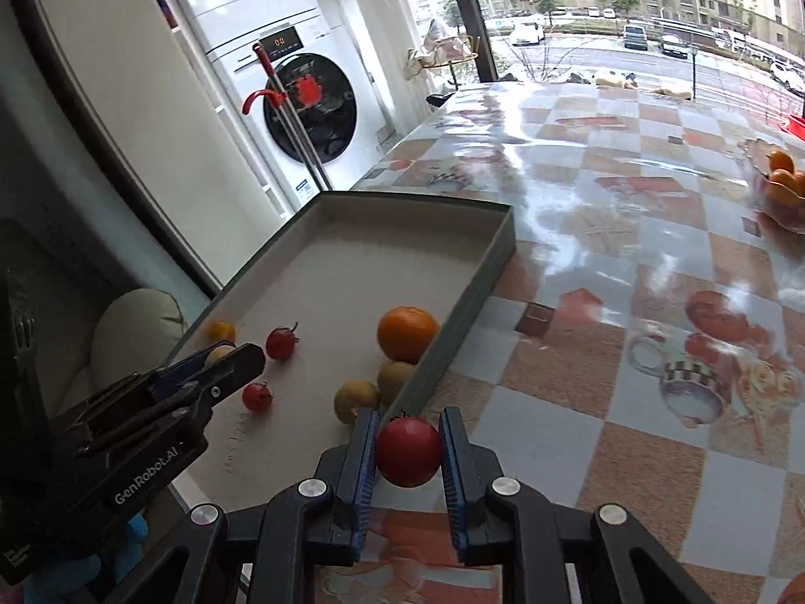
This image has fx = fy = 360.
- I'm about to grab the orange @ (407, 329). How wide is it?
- About 3.2cm across.
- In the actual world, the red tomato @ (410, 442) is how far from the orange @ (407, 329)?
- Looks like 10.5cm.
